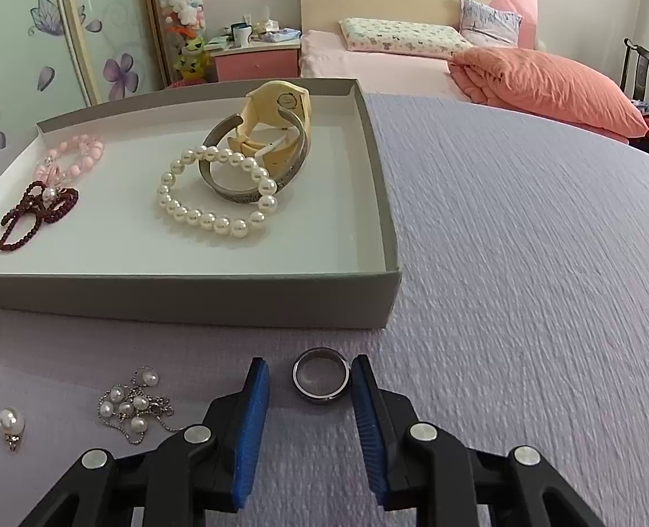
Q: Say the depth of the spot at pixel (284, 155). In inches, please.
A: ~7.7 in.
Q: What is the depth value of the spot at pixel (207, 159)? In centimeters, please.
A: ~18.9 cm.
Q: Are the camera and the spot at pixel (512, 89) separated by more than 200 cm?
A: No.
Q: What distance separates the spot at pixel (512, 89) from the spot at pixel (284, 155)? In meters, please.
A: ~1.000 m.
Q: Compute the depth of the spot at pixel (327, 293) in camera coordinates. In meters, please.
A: ~0.119 m.
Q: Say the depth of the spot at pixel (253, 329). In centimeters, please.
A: ~13.9 cm.
